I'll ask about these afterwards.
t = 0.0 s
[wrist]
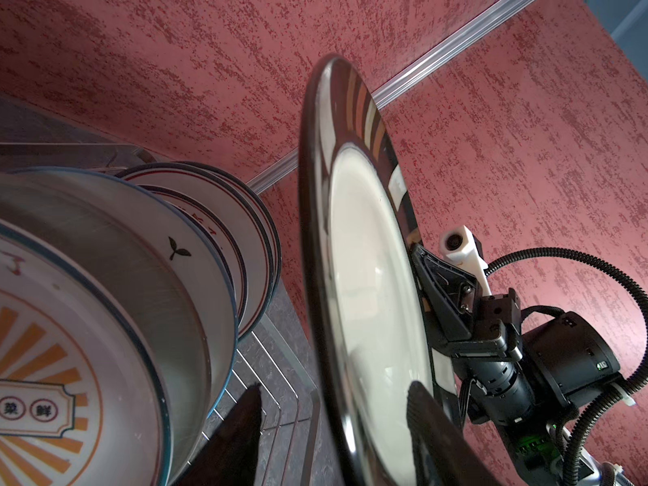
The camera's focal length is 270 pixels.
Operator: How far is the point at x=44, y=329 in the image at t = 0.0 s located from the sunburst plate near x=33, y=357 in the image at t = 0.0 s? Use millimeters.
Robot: 15 mm
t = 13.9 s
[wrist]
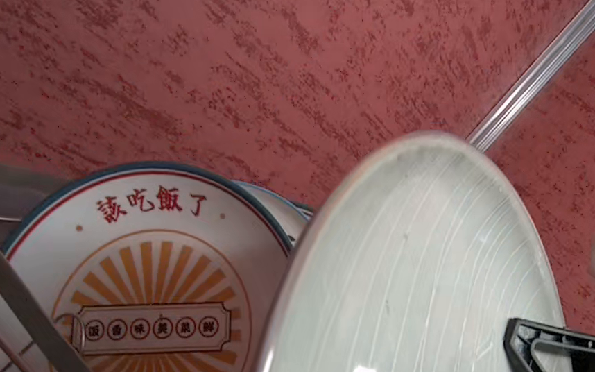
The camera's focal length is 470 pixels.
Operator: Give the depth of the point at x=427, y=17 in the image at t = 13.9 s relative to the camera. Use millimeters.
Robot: 737 mm
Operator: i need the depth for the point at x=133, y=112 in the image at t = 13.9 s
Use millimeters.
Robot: 640 mm
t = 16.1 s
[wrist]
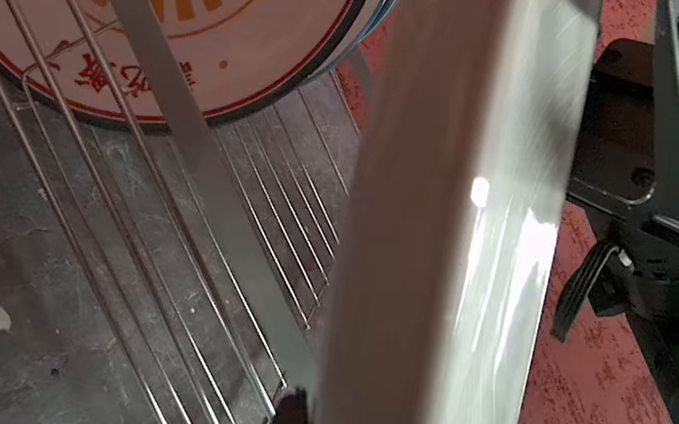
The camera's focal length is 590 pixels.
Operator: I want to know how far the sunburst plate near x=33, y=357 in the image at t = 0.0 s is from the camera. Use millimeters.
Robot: 139 mm
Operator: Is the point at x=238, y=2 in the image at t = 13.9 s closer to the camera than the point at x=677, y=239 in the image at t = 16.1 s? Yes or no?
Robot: no
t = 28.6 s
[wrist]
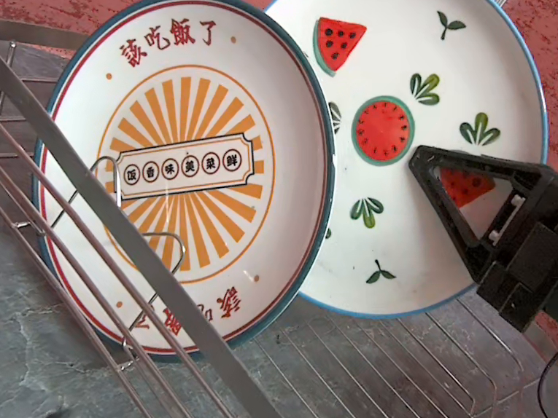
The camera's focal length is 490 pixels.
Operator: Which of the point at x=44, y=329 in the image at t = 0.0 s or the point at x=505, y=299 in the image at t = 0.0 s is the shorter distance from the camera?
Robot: the point at x=44, y=329 in the image at t = 0.0 s
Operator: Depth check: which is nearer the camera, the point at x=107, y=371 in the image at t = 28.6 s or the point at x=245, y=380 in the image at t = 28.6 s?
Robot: the point at x=245, y=380 in the image at t = 28.6 s
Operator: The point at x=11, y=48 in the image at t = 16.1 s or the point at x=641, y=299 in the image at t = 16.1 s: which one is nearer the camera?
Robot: the point at x=11, y=48 in the image at t = 16.1 s
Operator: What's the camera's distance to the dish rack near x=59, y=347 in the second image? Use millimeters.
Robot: 261 mm
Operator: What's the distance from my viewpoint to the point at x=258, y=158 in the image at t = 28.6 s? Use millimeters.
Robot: 291 mm
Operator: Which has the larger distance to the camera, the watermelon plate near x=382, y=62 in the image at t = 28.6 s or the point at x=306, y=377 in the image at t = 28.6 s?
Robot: the point at x=306, y=377 in the image at t = 28.6 s
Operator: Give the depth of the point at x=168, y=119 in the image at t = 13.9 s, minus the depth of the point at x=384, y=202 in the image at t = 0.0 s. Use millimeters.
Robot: 472 mm
